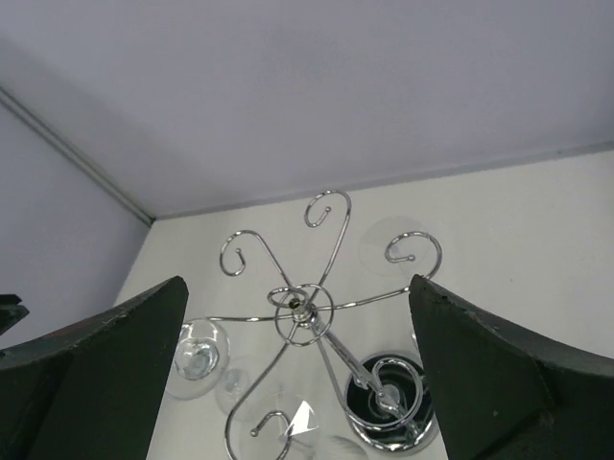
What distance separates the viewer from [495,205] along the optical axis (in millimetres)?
687

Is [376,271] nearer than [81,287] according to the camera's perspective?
Yes

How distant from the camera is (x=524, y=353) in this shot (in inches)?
3.02

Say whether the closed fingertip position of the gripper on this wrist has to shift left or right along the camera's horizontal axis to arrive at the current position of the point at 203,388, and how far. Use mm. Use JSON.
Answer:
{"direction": "left", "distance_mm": 86}

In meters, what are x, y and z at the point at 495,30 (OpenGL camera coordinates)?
(0.287, 0.309, -0.566)

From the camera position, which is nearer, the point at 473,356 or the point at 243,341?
the point at 473,356

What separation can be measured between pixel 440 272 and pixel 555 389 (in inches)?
24.41

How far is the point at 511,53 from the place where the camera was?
58.9 centimetres

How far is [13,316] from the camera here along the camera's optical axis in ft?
1.287

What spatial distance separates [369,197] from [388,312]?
0.277m

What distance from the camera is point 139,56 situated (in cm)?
70.2

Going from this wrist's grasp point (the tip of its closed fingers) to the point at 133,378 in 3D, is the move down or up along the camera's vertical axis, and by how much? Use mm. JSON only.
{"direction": "down", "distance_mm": 19}

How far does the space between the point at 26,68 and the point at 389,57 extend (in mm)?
734

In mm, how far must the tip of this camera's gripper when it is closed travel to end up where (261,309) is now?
634

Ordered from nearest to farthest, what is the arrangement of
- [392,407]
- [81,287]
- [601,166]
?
[392,407]
[601,166]
[81,287]

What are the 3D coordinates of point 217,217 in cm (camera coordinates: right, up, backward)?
(-23.9, 4.3, -100.2)

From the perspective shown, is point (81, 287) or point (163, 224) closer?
point (81, 287)

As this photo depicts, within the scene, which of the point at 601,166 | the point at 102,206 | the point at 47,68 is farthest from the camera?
the point at 102,206

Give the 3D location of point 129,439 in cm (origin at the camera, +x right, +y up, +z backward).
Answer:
(-4.8, -5.5, -9.9)

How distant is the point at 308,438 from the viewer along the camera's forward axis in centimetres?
57.8

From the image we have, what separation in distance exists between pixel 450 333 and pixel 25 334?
0.992 metres

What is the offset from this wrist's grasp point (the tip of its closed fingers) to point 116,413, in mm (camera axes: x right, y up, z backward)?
(-44, -25, 56)

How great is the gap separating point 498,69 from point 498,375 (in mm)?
668

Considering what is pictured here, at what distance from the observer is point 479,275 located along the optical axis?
2.036 ft

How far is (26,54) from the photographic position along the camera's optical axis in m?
0.739

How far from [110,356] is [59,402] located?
19mm

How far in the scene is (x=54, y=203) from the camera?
35.58 inches
